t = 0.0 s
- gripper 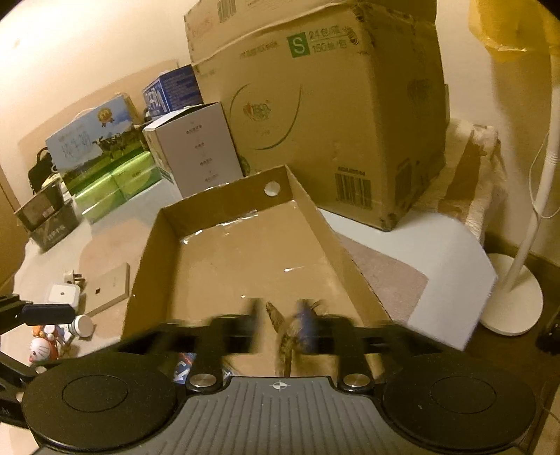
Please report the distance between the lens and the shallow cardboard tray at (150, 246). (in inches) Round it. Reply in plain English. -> The z-distance from the camera to the shallow cardboard tray at (150, 246) is 12 inches.
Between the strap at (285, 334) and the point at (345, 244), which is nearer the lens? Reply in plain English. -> Out of the point at (345, 244) and the strap at (285, 334), closest to the camera is the strap at (285, 334).
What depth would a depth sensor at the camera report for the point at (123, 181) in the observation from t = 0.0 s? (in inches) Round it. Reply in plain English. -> The range from the camera to the point at (123, 181) in the observation from t = 0.0 s is 25 inches.
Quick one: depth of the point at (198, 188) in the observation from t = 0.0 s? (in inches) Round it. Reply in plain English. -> The range from the camera to the point at (198, 188) in the observation from t = 0.0 s is 18 inches.
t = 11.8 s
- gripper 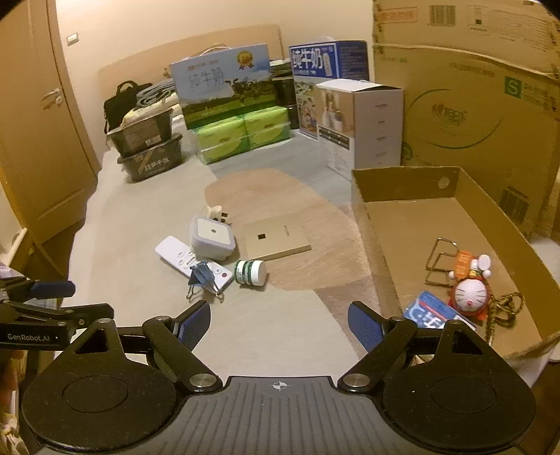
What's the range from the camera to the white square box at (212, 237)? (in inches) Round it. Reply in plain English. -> Relative to the camera, the white square box at (212, 237) sits at a depth of 14 inches.
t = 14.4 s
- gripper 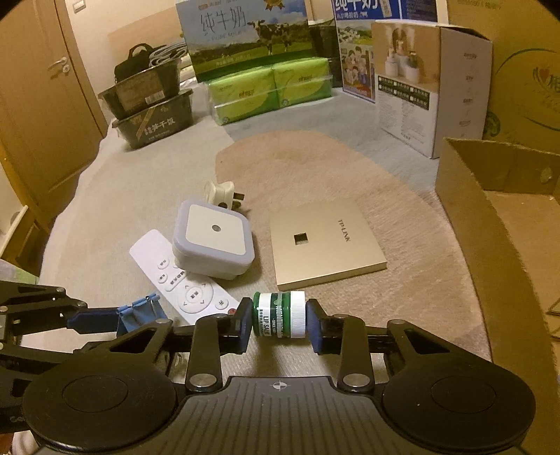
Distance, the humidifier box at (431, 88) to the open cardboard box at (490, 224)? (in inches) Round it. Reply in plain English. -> distance from the humidifier box at (431, 88) to the open cardboard box at (490, 224) is roughly 8 inches
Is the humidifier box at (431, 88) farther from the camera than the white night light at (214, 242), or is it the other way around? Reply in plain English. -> Of the humidifier box at (431, 88) and the white night light at (214, 242), the one farther from the camera is the humidifier box.
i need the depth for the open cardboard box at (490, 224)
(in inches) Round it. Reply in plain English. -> Measured from the camera, the open cardboard box at (490, 224) is 5 inches away.
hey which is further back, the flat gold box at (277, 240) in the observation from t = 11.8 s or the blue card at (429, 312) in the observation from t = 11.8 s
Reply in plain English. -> Of the two, the flat gold box at (277, 240) in the observation from t = 11.8 s and the blue card at (429, 312) in the observation from t = 11.8 s, the farther is the flat gold box.
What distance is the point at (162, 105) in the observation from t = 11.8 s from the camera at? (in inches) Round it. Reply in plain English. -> The distance between the lens and the point at (162, 105) in the observation from t = 11.8 s is 43 inches.
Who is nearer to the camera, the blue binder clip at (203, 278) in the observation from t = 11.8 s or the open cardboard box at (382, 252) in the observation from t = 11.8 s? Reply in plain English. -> The blue binder clip at (203, 278) in the observation from t = 11.8 s and the open cardboard box at (382, 252) in the observation from t = 11.8 s differ in depth, and the closer of them is the open cardboard box.
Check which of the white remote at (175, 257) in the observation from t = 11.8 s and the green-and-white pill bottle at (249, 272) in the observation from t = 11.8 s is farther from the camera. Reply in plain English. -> Between the white remote at (175, 257) in the observation from t = 11.8 s and the green-and-white pill bottle at (249, 272) in the observation from t = 11.8 s, the more distant from the lens is the white remote.
